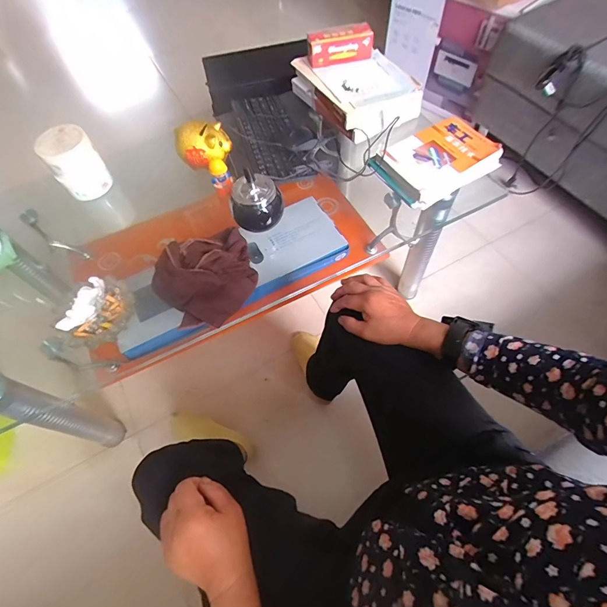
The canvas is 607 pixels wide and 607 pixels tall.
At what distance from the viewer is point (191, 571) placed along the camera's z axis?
37.7 centimetres

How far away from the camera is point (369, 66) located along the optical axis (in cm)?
92.6

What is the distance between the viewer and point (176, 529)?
1.261ft

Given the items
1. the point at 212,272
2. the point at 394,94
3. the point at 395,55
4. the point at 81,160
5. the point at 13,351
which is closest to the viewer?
the point at 212,272

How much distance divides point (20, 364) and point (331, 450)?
106.6 centimetres

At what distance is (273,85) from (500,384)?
41.05 inches

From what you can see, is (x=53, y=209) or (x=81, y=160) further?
(x=53, y=209)

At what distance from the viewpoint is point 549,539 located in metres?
0.239

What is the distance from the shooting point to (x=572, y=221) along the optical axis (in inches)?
49.02

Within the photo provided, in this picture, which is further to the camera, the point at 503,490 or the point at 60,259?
the point at 60,259

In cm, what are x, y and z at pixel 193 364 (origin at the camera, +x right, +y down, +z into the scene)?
(-31.6, 17.5, 102.7)

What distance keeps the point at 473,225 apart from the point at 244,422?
3.435ft

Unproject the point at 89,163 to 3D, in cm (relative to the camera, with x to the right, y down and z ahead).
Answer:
(-46.0, -30.1, 76.6)

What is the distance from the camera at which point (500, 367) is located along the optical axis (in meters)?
0.432

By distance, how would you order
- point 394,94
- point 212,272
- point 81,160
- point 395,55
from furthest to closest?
point 395,55 > point 394,94 > point 81,160 > point 212,272

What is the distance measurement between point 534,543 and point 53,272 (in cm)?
114.3

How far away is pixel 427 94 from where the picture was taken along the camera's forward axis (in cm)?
182.2

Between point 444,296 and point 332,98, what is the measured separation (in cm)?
72.6

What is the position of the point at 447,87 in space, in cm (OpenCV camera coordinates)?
(69.3, -104.5, 171.9)

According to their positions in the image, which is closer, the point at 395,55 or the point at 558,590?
the point at 558,590

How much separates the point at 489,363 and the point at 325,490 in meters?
0.749

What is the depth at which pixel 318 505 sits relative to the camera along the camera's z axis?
1004mm

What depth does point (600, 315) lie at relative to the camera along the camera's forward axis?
1.156m
